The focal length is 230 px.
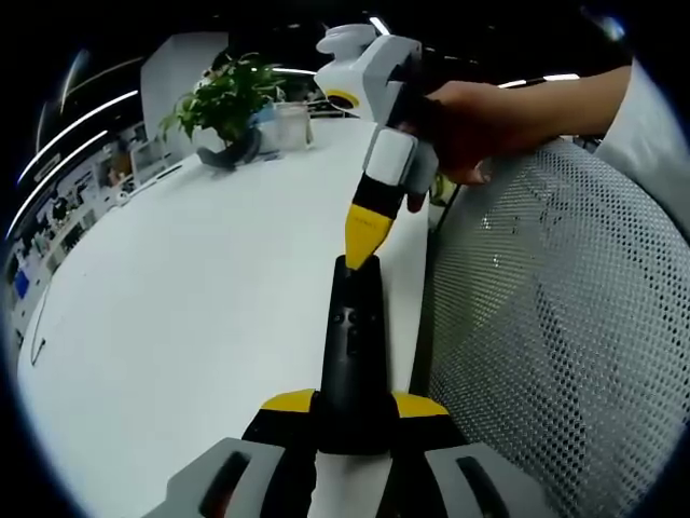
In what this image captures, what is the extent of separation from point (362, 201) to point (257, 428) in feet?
0.410

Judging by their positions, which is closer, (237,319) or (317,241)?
(237,319)

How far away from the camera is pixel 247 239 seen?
23.6 cm

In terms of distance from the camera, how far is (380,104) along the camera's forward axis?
0.124 meters

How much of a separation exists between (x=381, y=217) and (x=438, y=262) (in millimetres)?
87

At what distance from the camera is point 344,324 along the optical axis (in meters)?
0.139

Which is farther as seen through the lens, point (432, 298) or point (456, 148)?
point (432, 298)

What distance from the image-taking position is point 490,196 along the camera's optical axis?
0.147 m

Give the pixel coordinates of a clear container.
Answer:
(291, 124)

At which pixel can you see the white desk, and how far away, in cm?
(183, 291), 17.8 cm

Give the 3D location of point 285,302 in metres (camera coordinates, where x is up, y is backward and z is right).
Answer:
(-0.020, -0.172, -0.056)

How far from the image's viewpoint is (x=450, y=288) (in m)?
0.164

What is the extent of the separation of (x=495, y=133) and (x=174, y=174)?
90.5 cm

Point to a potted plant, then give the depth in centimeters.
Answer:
(228,103), 38.7 centimeters

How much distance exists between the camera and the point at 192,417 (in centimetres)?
10.0

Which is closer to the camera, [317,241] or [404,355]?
[404,355]

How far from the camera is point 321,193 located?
31.1 cm

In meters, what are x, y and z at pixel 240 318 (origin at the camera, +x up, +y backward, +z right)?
(-0.033, -0.160, -0.091)

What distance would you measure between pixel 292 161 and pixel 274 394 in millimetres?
472

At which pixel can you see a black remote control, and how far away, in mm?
[352,356], 115 mm

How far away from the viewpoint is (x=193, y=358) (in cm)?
13.2
